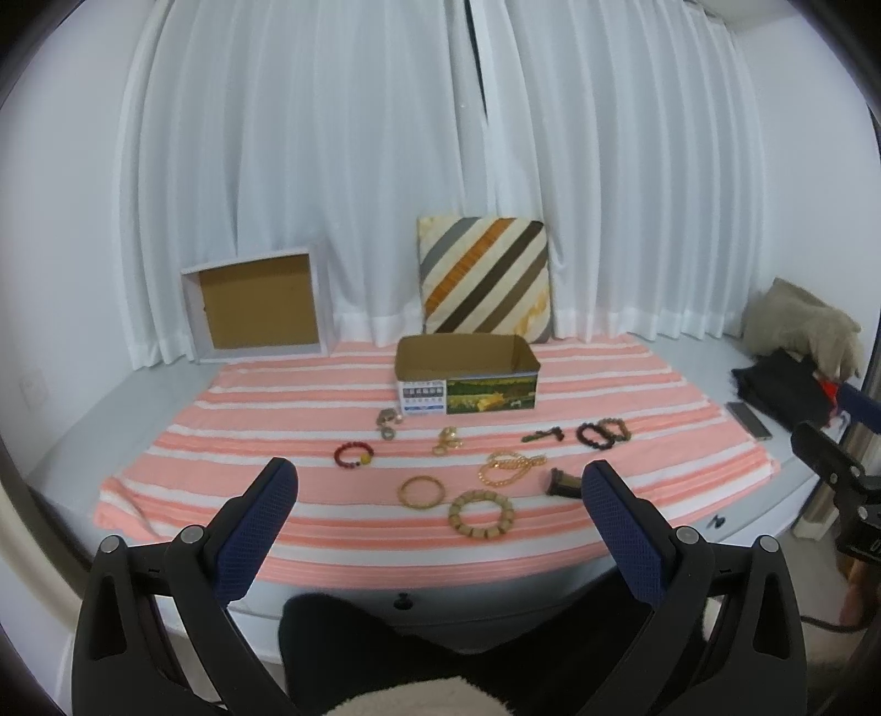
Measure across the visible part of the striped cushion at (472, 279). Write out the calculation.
Actual size: about 38.4 cm
Edges: (420, 279), (549, 279)
Size in the image = 549 - 420 = 129 px
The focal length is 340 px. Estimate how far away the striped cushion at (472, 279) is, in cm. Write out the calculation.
Distance from the camera = focal length * actual size / size in the image = 340 * 38.4 / 129 = 101.2 cm
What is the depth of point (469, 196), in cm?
92.7
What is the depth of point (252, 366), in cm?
88.4
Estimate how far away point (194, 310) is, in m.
0.88
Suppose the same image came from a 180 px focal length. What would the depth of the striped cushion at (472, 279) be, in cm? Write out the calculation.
Distance from the camera = focal length * actual size / size in the image = 180 * 38.4 / 129 = 53.6 cm
